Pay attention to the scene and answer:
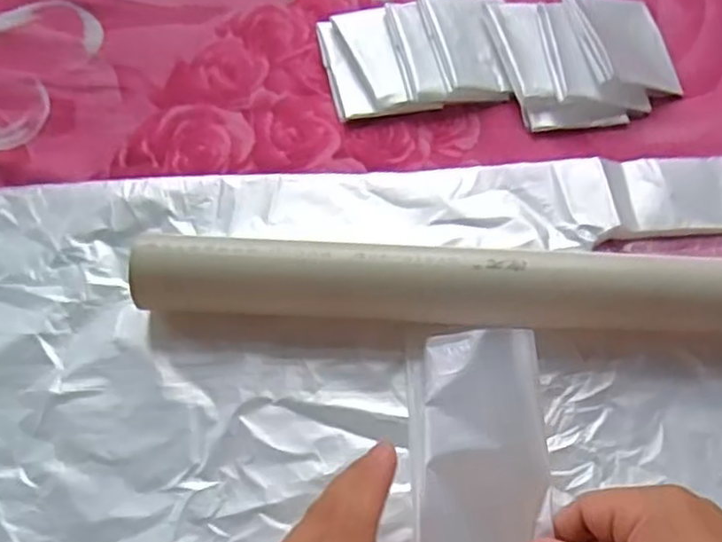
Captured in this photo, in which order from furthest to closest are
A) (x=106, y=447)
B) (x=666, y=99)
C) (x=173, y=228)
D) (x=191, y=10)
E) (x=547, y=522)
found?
(x=191, y=10)
(x=666, y=99)
(x=173, y=228)
(x=106, y=447)
(x=547, y=522)

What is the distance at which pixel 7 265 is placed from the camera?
38.8cm

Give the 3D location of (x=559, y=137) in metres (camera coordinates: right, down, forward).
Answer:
(0.122, -0.082, 0.432)

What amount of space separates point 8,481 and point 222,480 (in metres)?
0.098

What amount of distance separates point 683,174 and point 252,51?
282 mm

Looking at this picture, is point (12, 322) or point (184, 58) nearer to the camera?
point (12, 322)

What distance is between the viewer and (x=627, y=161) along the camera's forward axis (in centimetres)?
41.6

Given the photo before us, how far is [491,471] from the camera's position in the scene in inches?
12.43

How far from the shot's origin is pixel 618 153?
0.426 metres

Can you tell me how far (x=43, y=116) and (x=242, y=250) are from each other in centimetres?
18.6

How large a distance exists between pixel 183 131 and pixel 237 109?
36 mm

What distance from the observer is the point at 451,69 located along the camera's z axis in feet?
1.443

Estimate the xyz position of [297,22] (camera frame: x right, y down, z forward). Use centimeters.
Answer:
(-4.2, -16.6, 48.6)

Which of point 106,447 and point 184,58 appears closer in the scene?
point 106,447

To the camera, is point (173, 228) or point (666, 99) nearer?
point (173, 228)

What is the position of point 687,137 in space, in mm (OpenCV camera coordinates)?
(202, -83, 430)

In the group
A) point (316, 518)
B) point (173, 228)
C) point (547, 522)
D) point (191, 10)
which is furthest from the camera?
point (191, 10)

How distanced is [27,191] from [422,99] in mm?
232

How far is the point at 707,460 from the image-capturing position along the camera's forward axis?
329mm

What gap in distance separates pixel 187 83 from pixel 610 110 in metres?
0.265

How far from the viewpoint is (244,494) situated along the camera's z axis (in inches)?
12.98

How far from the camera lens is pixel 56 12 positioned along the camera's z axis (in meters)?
0.487

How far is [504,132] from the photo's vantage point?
435 mm
